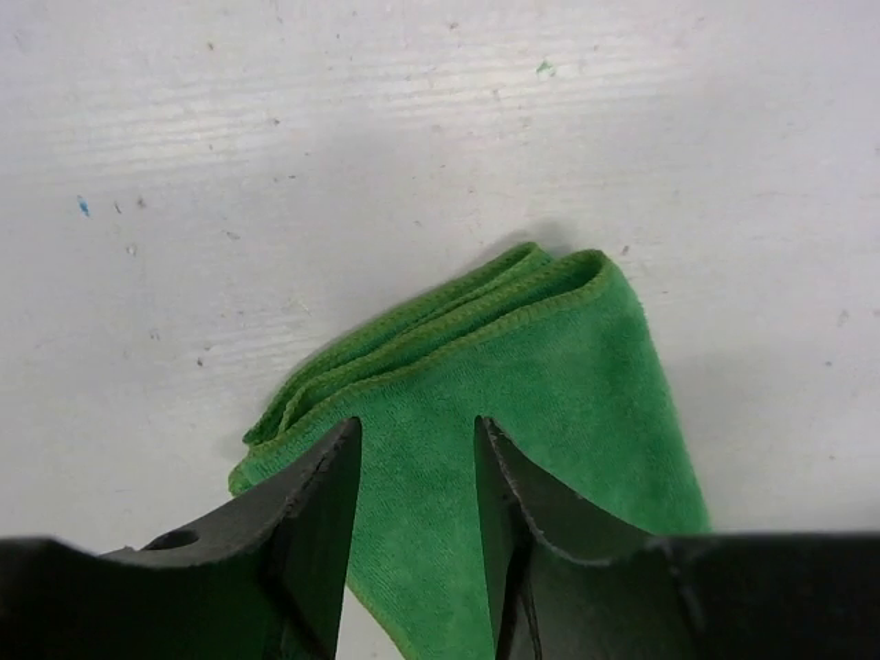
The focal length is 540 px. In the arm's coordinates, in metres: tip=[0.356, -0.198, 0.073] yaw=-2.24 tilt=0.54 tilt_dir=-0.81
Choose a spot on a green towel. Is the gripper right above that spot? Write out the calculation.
Green towel: pixel (532, 343)
Where the gripper would land: (414, 367)
Offset right in the picture ≈ 0.042 m
Offset up in the picture ≈ 0.009 m
Picture right, in the arm's axes = (cos(yaw), sin(yaw)) = (cos(-2.24), sin(-2.24)) = (-0.620, -0.784)
Picture up, in the arm's axes = (-sin(yaw), cos(yaw)) = (0.784, -0.620)
Move = offset right * picture right + offset up * picture up = 0.042 * (-0.620, -0.784) + 0.009 * (0.784, -0.620) = (-0.019, -0.039) m
Target = tip + move = (0.356, -0.198) + (-0.019, -0.039) = (0.337, -0.237) m
Length of the move = sqrt((-0.019)^2 + (-0.039)^2) = 0.043 m
Lined up (within 0.02 m)? 0.043 >= 0.02, so no
